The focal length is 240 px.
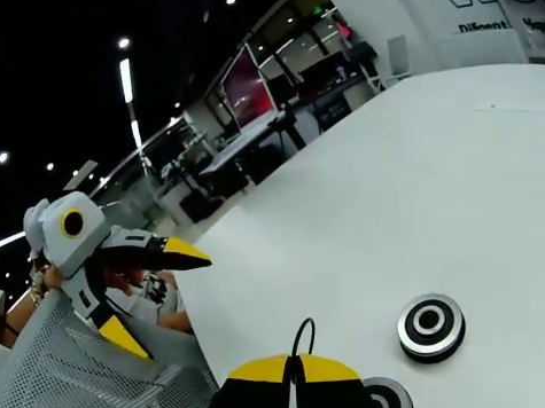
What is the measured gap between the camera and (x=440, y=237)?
0.563ft

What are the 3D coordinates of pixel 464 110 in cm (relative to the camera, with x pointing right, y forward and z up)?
(36.4, 34.0, 20.1)

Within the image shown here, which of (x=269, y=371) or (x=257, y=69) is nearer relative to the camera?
(x=269, y=371)

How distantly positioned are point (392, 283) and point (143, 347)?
0.646ft

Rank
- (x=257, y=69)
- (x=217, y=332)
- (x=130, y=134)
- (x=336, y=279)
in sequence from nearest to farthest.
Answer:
1. (x=336, y=279)
2. (x=217, y=332)
3. (x=257, y=69)
4. (x=130, y=134)

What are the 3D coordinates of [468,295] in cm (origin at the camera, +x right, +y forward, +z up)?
(13.3, 11.6, -5.8)

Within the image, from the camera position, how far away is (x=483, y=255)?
129 mm

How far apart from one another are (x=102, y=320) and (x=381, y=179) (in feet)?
1.158

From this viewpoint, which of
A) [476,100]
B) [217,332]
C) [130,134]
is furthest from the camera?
[130,134]

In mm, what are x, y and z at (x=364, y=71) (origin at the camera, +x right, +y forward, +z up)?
(864, 2033, 1351)

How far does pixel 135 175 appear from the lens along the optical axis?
438.7 centimetres

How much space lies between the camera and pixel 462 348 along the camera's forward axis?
9.1 centimetres

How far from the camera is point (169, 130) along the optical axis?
449.6 cm

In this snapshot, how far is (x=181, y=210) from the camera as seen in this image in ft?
11.214

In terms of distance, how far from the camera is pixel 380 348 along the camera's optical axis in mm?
128

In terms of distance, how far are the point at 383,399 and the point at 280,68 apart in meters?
4.192

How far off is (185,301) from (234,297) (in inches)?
4.64

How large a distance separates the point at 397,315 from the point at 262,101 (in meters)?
0.652

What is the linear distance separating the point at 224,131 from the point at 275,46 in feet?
6.816

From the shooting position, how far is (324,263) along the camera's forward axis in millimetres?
237

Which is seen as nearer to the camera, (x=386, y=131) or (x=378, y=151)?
(x=378, y=151)

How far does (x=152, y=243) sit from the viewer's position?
0.216m

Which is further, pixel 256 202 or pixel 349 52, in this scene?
pixel 349 52
